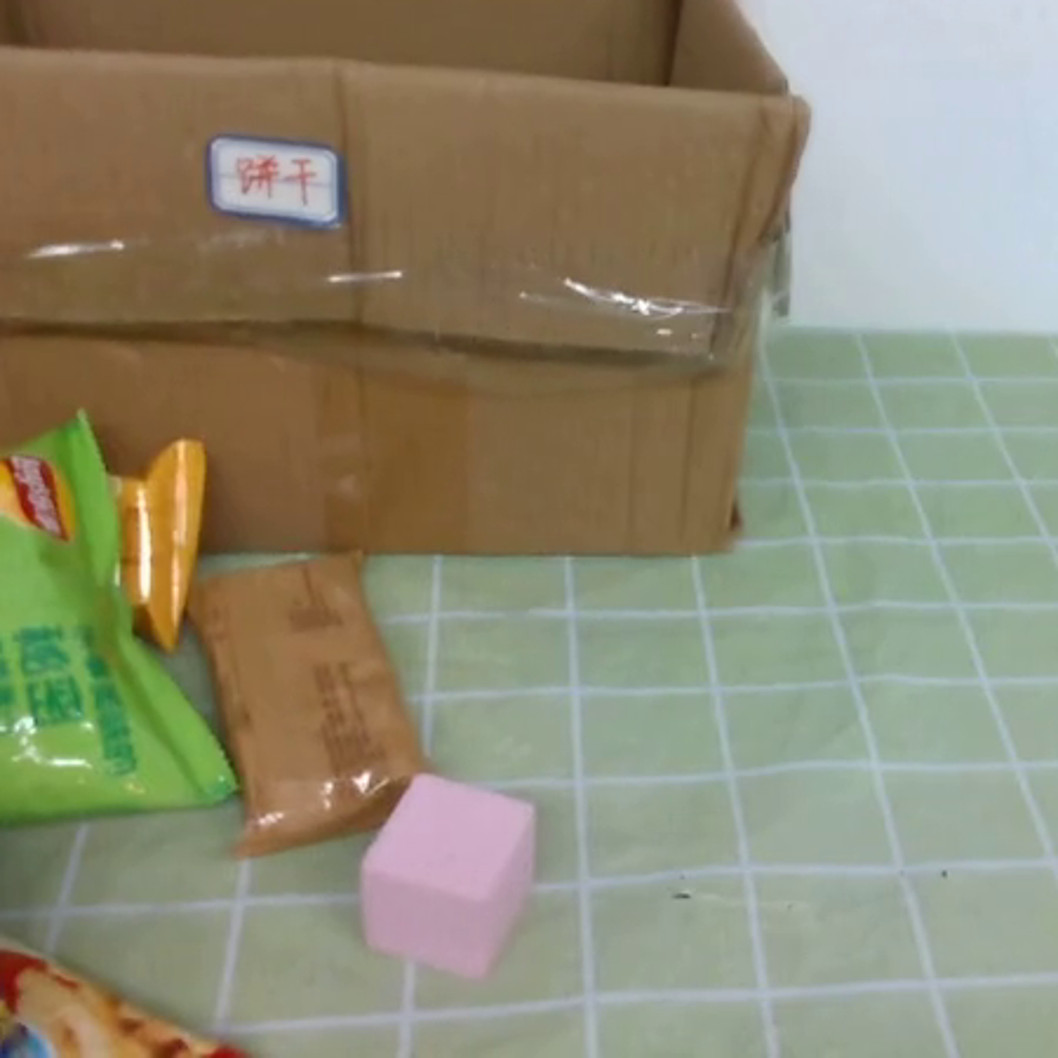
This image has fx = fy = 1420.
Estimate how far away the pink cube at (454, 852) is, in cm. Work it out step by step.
Actual span ≈ 5.0 cm
Edge pixels: (421, 962), (474, 786)
Apparent span = √((474 − 421)² + (962 − 786)²) = 184 px
Depth = focal length × actual span ÷ apparent span = 1420 × 5.0 ÷ 184 = 38.6 cm
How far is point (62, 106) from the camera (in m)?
0.42
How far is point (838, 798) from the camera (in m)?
0.47
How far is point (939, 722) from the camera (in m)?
0.50
